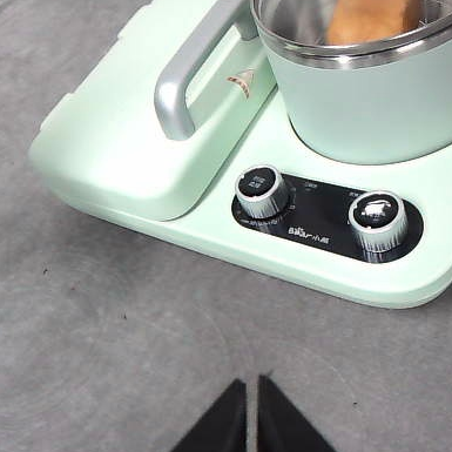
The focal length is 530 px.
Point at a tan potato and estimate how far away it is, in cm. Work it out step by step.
Pixel: (365, 13)
Edges: (332, 17), (419, 17)
Apparent span = 419 - 332 = 87 px
Actual span ≈ 5.2 cm
Depth = focal length · actual span / apparent span = 530 · 5.2 / 87 = 31.7 cm
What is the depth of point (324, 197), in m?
0.356
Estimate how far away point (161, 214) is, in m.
0.386
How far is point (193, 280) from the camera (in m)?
0.429
